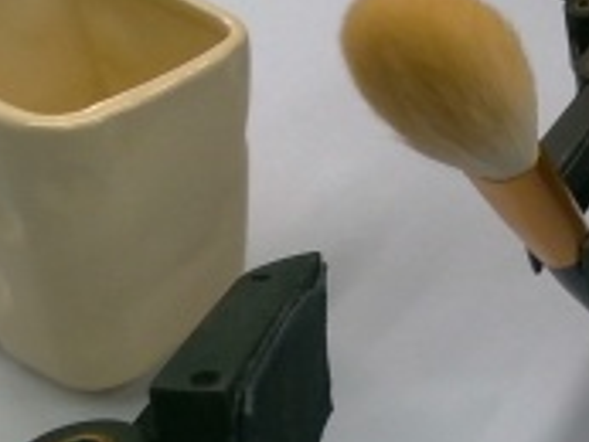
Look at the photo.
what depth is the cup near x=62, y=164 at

0.197 m

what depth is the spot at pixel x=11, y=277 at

0.231 m

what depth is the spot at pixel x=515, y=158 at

0.104 m

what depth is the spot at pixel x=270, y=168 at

0.371 m

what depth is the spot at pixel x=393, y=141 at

0.396 m

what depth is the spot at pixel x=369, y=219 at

0.345 m

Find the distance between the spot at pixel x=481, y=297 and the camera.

0.310 m

